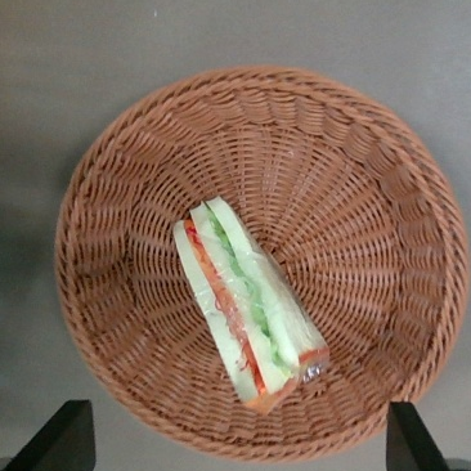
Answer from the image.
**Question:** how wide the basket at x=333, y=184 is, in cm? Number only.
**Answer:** 28.8

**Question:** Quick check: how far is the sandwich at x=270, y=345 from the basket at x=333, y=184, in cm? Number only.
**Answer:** 13.4

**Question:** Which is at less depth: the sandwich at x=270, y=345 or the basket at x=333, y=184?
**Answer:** sandwich

